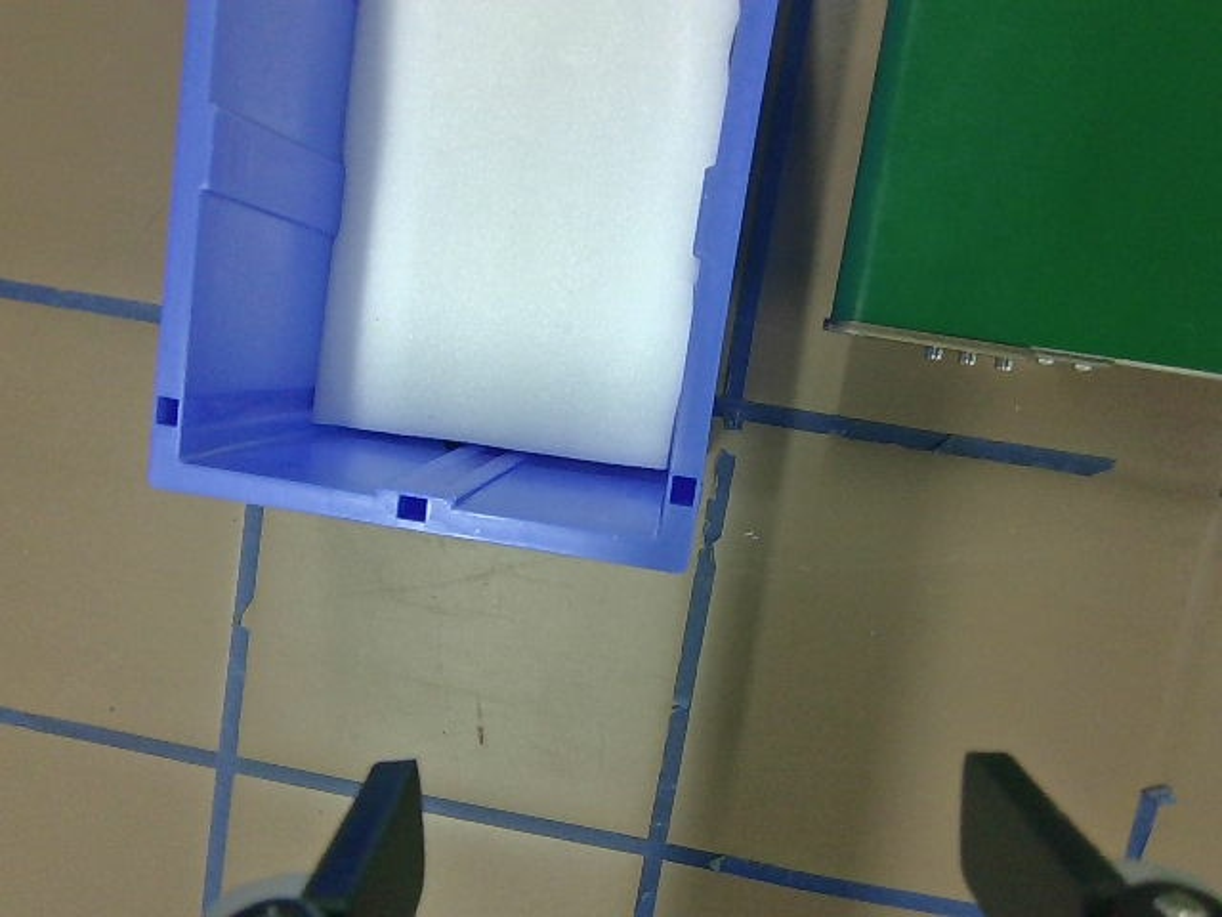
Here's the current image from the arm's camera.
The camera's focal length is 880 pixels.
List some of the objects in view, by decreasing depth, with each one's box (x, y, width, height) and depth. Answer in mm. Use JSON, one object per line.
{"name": "white foam sheet", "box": [315, 0, 424, 468], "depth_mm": 409}
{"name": "blue plastic bin", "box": [151, 0, 634, 571], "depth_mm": 348}
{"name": "green metal box", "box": [827, 0, 395, 374], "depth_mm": 345}

